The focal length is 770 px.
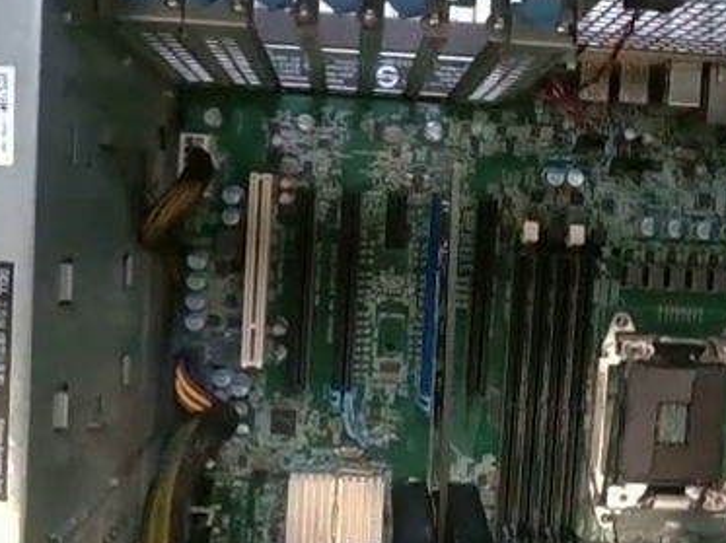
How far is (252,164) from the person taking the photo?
0.347m

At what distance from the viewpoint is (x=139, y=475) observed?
0.317m

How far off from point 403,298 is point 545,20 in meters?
0.155

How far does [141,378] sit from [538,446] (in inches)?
7.11

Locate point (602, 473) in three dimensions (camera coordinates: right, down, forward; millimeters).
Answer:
(112, 95, 356)

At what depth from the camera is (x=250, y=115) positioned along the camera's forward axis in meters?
0.347

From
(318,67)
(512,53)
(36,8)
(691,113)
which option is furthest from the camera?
(691,113)

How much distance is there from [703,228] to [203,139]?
0.231 metres

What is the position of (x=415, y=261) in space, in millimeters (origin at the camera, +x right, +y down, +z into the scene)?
(24, -4, 350)

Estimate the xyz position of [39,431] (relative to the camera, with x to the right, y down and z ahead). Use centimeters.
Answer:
(-9.1, 4.5, 21.6)

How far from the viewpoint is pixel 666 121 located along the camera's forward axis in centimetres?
35.0

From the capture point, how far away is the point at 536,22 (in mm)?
228

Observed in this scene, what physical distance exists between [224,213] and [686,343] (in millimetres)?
221

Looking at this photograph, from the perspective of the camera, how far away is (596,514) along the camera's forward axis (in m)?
0.356

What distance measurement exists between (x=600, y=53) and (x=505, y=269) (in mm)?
103

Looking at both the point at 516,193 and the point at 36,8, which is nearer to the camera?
the point at 36,8

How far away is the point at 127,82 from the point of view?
0.278 metres

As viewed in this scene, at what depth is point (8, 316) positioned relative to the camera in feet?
0.672

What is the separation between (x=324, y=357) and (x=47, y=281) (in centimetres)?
15.6

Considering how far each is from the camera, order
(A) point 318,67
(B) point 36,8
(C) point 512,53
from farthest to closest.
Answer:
1. (A) point 318,67
2. (C) point 512,53
3. (B) point 36,8

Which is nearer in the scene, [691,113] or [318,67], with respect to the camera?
[318,67]

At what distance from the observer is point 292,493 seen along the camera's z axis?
1.149 feet

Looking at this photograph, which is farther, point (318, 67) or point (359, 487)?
point (359, 487)
